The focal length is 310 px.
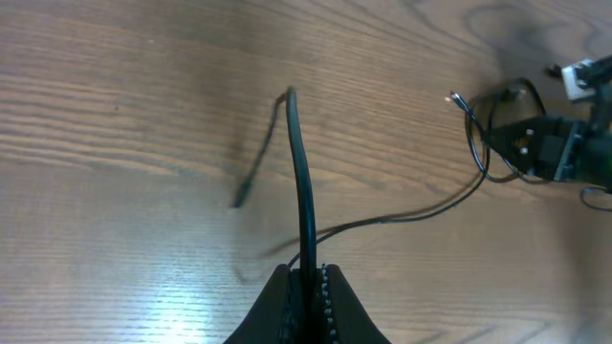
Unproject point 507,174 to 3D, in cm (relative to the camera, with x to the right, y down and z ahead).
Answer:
(28.7, 0.3, 44.5)

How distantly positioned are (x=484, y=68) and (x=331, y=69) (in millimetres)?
235

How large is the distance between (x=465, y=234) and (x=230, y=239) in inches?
12.15

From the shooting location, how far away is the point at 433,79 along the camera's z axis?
0.414 metres

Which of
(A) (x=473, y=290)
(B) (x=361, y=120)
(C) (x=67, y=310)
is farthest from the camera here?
(A) (x=473, y=290)

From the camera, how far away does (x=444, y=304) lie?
1.333 feet

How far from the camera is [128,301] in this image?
30.2cm

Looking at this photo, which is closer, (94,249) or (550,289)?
(94,249)

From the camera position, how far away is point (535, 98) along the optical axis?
466 mm

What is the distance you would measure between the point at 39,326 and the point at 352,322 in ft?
1.158

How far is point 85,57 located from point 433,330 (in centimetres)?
50.4

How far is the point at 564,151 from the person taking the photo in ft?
1.015

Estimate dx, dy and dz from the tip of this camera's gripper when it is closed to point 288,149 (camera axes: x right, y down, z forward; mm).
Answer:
(-22, -60, 257)

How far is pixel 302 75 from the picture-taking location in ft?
1.184

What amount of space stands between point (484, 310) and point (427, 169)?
0.700ft

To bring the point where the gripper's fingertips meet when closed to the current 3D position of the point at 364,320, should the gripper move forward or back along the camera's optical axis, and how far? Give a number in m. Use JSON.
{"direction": "back", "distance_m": 0.033}

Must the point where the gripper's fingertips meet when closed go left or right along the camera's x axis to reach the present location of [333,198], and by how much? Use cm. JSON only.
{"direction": "right", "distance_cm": 3.0}

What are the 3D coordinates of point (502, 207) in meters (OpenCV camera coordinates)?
(0.277, 0.050, 0.440)

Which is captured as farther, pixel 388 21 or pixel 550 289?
pixel 550 289

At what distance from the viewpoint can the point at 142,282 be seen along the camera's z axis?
30.6 cm

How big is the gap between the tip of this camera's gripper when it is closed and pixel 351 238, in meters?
0.285

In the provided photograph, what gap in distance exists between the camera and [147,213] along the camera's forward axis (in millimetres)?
309

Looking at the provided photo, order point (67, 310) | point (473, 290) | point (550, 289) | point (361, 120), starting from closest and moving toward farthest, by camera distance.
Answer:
point (67, 310) → point (361, 120) → point (473, 290) → point (550, 289)

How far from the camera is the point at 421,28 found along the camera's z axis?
41.1cm

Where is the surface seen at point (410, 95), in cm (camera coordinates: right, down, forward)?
(13.3, -10.1, 40.3)

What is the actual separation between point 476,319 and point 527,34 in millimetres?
425

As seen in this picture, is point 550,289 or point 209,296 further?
point 550,289
